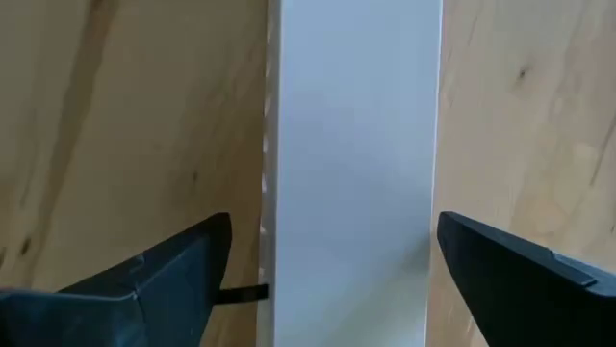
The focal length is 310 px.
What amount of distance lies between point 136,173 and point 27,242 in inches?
2.04

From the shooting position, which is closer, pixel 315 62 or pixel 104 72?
pixel 315 62

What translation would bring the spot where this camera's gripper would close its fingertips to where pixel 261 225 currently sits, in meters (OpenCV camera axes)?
(-0.033, 0.005, 0.036)

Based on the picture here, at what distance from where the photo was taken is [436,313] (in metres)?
0.168

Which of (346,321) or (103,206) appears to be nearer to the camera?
(346,321)

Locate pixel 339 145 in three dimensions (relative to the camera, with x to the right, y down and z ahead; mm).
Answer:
(8, -8, 89)

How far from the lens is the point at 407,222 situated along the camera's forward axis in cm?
9.3

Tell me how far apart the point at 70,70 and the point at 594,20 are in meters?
0.255

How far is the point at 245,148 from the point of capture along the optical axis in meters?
0.140

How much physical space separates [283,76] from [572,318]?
0.083m

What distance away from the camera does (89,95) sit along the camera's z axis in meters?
0.126

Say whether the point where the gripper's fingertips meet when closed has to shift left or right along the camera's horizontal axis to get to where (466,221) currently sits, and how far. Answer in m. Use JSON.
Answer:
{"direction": "right", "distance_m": 0.038}

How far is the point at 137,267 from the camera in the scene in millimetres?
64

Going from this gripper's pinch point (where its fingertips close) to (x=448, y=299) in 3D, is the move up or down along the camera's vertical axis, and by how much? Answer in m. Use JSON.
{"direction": "down", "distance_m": 0.049}

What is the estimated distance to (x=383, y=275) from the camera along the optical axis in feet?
0.305

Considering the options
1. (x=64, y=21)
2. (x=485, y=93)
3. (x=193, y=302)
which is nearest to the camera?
(x=193, y=302)

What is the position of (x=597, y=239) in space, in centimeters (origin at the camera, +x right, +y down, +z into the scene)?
(17.1, 3.9, 18.3)

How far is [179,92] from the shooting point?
132 millimetres

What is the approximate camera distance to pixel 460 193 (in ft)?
0.532

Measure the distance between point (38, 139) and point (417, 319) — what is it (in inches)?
6.19

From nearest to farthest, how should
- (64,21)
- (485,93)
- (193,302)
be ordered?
(193,302) < (64,21) < (485,93)

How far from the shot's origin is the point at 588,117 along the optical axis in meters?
0.172

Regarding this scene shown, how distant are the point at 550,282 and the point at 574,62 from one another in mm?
161

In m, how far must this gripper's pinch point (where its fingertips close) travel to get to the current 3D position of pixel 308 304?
0.029

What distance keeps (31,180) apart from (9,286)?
46 mm

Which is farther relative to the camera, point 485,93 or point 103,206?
point 485,93

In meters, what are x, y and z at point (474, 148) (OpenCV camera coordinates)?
(0.085, -0.013, 0.161)
